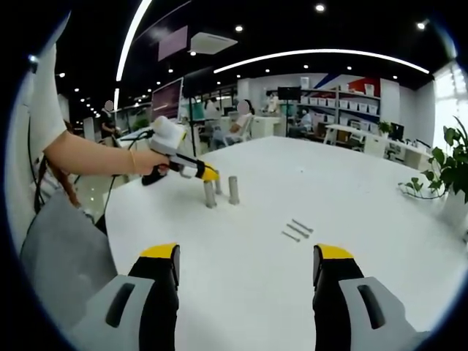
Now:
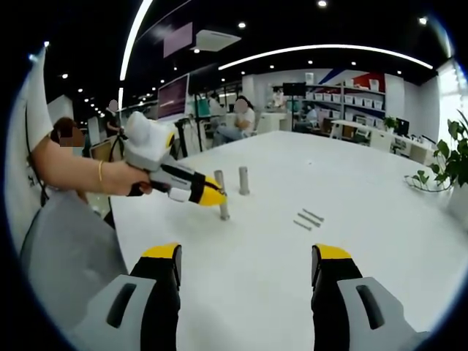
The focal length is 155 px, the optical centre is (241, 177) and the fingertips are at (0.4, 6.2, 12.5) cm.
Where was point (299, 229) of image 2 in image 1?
[287, 240]
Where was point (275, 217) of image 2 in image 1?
[264, 227]
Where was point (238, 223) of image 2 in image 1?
[229, 231]
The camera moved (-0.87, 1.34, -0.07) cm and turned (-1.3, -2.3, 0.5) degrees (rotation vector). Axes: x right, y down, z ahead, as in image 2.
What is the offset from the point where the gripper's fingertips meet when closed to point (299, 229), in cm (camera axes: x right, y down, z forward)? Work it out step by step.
Match in image 1: (287, 240)
Lens distortion: small
With the camera's turn undone = (287, 240) rotated by (1.3, 2.3, -0.5) degrees = (294, 236)
Disparity in y = 236 - 229 = 7 px, too small to triangulate
Estimated depth ≈ 25.0 cm
Right of the camera ≈ 10.2 cm
Down from the camera ≈ 9.2 cm
Offset = (right, down, depth) - fingertips = (10.2, 9.2, 25.0) - (0.4, 6.2, 12.5) = (9.8, 3.0, 12.5) cm
Between the fingers? no
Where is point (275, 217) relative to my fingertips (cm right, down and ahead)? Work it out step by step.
Match in image 1: (264, 227)
Lens distortion: small
With the camera's turn undone = (264, 227) rotated by (1.3, 2.3, -0.5) degrees = (271, 223)
Disparity in y = 223 - 217 = 6 px, too small to triangulate
Estimated depth ≈ 28.7 cm
Right of the camera ≈ 6.5 cm
Down from the camera ≈ 7.6 cm
Offset = (right, down, depth) - fingertips = (6.5, 7.6, 28.7) - (0.4, 6.2, 12.5) = (6.1, 1.4, 16.2) cm
Between the fingers? no
